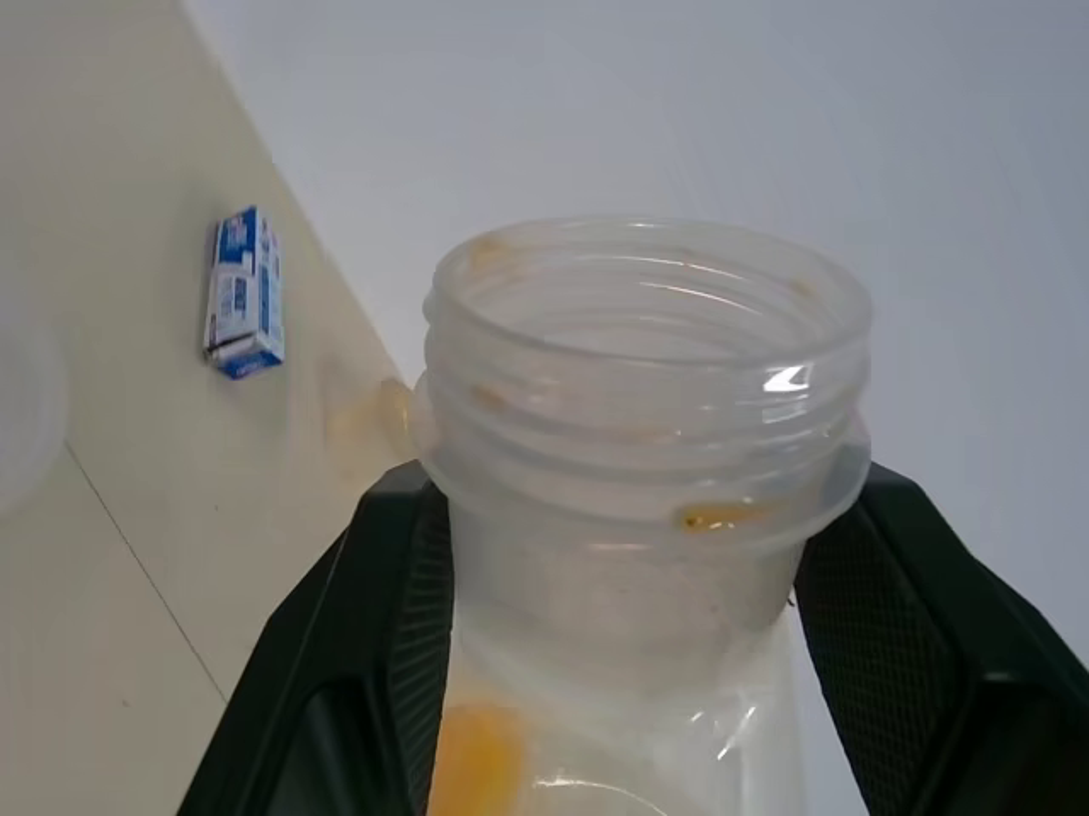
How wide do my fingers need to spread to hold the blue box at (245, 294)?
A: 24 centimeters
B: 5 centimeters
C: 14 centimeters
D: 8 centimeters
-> B: 5 centimeters
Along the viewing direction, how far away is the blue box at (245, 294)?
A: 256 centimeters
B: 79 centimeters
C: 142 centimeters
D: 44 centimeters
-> D: 44 centimeters
